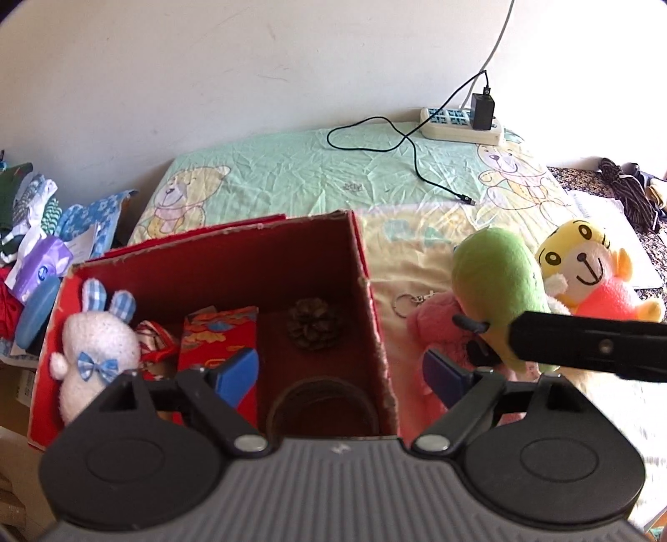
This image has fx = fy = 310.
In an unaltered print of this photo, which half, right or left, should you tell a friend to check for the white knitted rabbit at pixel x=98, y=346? Left.
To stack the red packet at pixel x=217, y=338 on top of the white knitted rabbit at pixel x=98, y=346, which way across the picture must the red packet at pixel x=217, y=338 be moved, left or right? Left.
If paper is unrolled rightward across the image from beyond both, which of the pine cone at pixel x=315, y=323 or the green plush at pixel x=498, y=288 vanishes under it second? The green plush.
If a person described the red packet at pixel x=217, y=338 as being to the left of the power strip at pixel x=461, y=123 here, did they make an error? No.
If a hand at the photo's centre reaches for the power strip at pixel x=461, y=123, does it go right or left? Right.
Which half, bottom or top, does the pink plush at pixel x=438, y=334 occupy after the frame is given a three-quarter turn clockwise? Top.
